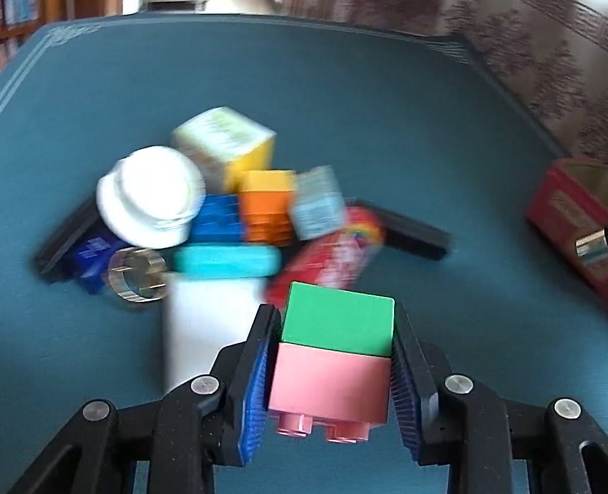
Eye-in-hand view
The Euclidean distance from the white sheet seen at x=207, y=330 to the white cap seen at x=153, y=194 measures 3 inches.
In camera coordinates, the yellow carton seen at x=228, y=140 has a depth of 9 inches.
The real-world distance between the black bar seen at x=415, y=234 and the green-and-pink brick seen at x=334, y=348 is approximately 7 inches.
The distance between the camera and the pale printed box seen at x=319, y=203 comes out to 8 inches.
The depth of the black bar seen at x=415, y=234 is 10 inches.
The teal case seen at x=225, y=261 lies at roughly 8 inches from the camera.
